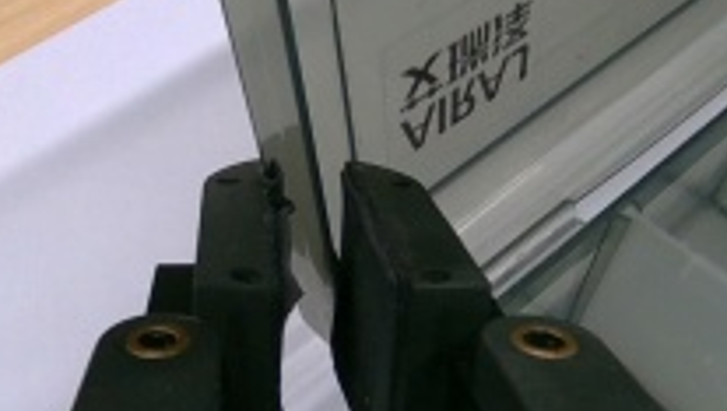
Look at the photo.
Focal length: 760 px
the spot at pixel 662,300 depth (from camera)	0.133 m
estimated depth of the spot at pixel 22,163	0.187 m
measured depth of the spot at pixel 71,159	0.188 m
